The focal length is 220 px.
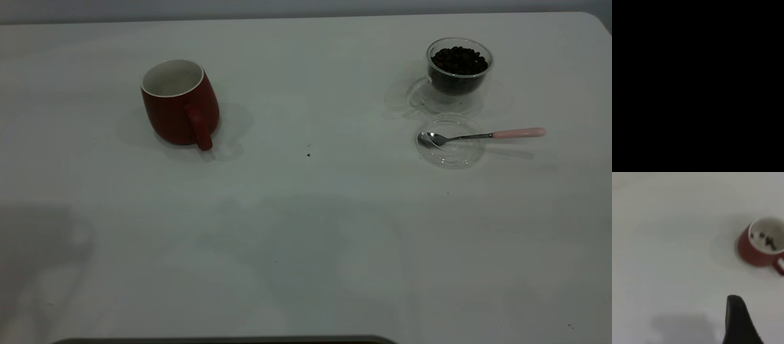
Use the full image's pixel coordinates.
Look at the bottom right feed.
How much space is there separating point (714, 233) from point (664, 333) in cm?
24.8

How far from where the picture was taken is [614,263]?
1.592ft

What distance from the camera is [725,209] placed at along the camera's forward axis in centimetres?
53.9

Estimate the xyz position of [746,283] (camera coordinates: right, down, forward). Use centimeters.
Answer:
(10.6, 5.6, 48.3)

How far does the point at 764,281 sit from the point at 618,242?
0.339m

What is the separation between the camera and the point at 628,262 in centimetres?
48.7

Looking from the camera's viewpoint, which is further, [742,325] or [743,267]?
[743,267]

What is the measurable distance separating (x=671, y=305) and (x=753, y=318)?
0.172 m

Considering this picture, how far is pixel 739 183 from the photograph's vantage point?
0.563 meters

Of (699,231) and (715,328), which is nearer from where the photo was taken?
(715,328)

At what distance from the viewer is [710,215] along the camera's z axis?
532mm

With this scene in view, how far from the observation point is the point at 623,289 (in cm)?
46.7

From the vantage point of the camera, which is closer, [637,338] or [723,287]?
[637,338]

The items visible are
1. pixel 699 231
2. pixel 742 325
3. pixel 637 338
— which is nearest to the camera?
pixel 742 325

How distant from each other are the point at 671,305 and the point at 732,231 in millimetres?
223

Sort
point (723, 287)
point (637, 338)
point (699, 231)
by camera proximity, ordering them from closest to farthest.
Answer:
point (637, 338) < point (723, 287) < point (699, 231)

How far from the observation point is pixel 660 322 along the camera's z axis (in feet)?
1.474

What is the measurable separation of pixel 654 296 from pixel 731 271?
0.177 meters

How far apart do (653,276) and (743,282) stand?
0.650 ft

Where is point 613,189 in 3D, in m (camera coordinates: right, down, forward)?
(-0.209, -0.169, 0.543)

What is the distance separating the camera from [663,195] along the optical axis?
54.4cm

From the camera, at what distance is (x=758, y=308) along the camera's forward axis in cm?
46.6

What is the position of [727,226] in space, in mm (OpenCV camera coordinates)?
(70, -76, 526)
